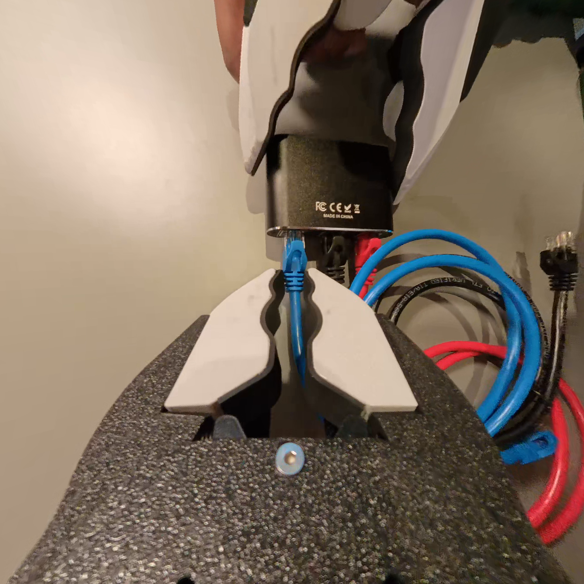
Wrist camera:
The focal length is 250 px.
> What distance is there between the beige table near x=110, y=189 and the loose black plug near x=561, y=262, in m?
0.286 metres
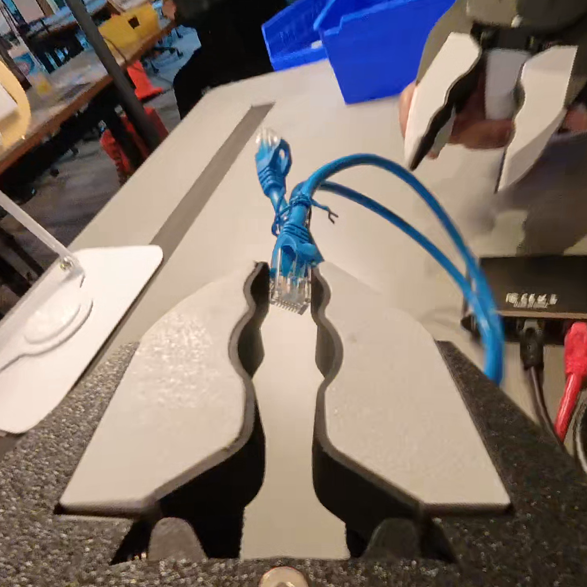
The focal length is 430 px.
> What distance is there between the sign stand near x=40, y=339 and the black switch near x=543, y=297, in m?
0.428 metres
